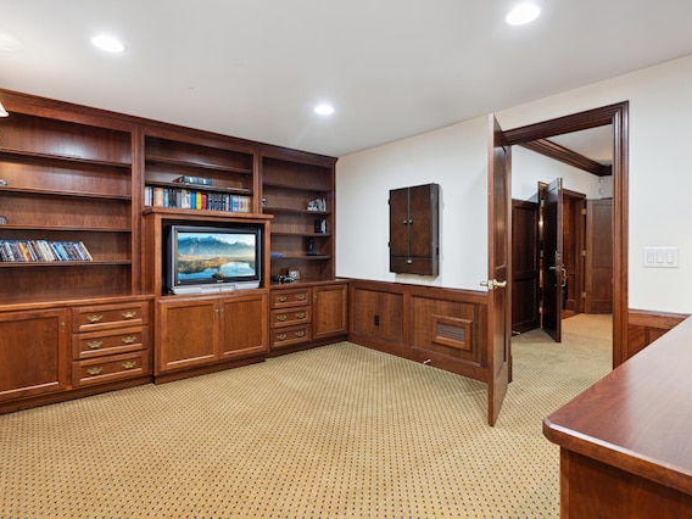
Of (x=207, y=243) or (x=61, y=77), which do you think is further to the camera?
(x=207, y=243)

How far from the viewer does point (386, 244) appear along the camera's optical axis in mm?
4387

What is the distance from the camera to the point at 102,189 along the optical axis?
360cm

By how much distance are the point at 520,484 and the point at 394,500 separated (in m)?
0.66

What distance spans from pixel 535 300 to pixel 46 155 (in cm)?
594

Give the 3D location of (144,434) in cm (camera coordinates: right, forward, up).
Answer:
(-129, 243, -112)

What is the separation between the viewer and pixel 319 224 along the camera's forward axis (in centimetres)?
510

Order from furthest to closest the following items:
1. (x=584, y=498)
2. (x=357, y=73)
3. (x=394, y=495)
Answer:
1. (x=357, y=73)
2. (x=394, y=495)
3. (x=584, y=498)

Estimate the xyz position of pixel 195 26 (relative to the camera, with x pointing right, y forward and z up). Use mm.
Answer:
(-820, 2069, 1272)

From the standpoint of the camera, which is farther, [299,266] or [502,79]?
[299,266]

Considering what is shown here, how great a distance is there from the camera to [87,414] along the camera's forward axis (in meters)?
2.73

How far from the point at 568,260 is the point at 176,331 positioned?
627cm

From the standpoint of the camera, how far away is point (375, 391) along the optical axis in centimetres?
317

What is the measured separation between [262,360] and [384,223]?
2030mm

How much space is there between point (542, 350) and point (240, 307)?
3430mm

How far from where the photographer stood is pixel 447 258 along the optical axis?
12.3ft

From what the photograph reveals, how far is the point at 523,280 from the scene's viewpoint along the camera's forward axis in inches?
208

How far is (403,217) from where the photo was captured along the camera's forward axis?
4066mm

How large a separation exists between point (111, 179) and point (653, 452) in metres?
4.22

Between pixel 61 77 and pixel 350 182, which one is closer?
pixel 61 77

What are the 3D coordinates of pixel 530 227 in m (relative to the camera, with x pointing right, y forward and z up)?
(2.61, 5.36, 0.45)

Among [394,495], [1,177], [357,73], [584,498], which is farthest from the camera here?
[1,177]

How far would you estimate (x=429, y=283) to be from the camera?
3.92 meters
